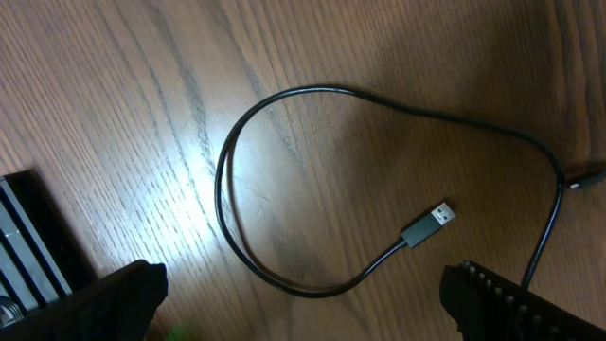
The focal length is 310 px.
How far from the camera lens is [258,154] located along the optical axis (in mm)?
233

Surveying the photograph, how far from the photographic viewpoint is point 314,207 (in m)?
0.238

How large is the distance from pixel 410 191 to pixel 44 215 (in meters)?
0.293

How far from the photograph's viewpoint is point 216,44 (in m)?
0.218

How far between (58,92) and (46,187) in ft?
0.259

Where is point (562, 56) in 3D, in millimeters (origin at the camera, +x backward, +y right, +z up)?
(-205, 174, 77)

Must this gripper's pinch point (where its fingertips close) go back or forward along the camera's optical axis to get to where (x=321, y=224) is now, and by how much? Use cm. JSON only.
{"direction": "forward", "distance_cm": 14.5}

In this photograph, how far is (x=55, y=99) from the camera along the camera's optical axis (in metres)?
0.235

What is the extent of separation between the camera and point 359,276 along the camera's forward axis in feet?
0.807

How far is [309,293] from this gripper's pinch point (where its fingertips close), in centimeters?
17.0

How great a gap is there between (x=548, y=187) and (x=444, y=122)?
91 mm

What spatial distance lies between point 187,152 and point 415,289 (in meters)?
0.210

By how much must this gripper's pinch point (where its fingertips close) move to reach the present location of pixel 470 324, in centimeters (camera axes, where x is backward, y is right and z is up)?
(0.7, 4.9, -1.1)

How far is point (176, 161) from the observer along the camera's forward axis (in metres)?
0.238

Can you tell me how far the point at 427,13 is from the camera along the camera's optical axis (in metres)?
0.205

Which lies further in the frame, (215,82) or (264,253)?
(264,253)

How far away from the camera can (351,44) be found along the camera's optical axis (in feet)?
0.696

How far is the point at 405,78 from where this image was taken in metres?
0.214

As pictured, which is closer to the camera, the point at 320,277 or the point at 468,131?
the point at 468,131

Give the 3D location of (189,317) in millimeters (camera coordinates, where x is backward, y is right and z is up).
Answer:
(-266, -100, -128)

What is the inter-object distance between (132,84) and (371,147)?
0.184m

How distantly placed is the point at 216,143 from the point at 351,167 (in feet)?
0.340

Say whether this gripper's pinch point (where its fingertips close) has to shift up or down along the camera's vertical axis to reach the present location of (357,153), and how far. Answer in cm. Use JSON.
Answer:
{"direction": "up", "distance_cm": 4.6}

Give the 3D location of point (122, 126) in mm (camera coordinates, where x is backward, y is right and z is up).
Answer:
(-236, -140, 34)

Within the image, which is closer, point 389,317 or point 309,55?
point 309,55
